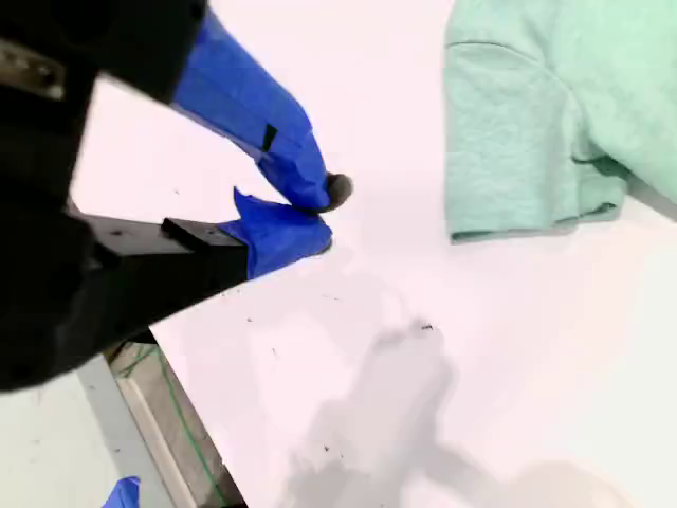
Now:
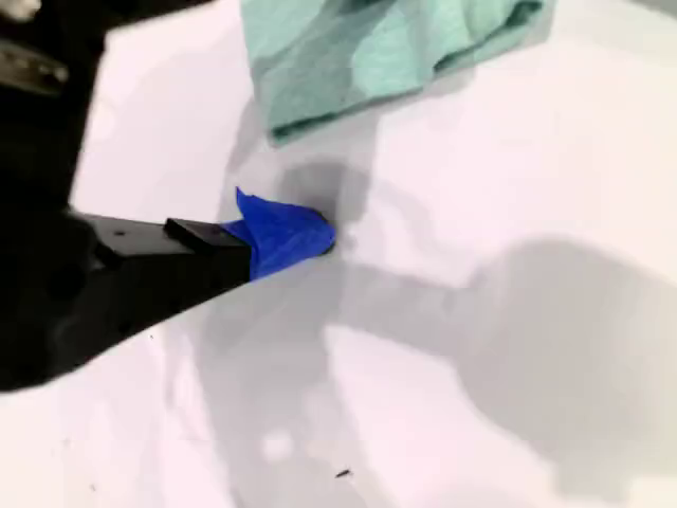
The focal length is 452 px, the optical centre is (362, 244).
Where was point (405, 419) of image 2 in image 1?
[471, 313]
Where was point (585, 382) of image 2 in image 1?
[584, 302]
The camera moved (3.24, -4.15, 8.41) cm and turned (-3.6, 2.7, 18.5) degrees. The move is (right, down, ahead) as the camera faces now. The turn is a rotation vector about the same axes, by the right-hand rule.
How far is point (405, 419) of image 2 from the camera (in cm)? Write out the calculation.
In image 1: (471, 313)
Lens distortion: too large to triangulate
Depth ≈ 11.1 cm
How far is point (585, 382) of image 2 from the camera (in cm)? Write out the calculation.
In image 1: (584, 302)
Lens distortion: too large to triangulate
Depth ≈ 8.8 cm
